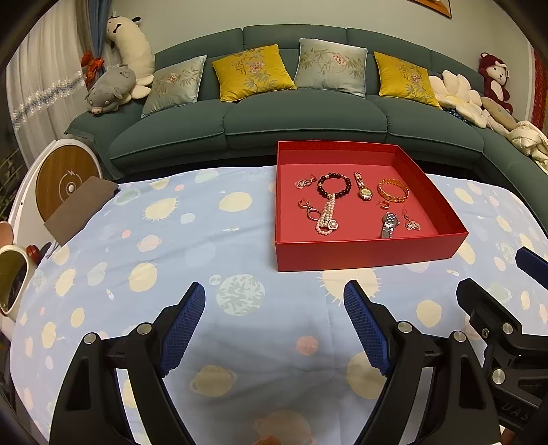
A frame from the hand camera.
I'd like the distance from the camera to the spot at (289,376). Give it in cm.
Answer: The camera is 15.1cm from the spot at (289,376).
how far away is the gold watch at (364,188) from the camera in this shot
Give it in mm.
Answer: I'd estimate 312mm.
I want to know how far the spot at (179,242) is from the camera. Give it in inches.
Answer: Around 10.6in.
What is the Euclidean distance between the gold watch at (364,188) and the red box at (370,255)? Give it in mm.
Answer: Approximately 148mm.
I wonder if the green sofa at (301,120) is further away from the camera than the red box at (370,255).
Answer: Yes
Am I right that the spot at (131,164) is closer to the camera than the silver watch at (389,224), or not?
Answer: No
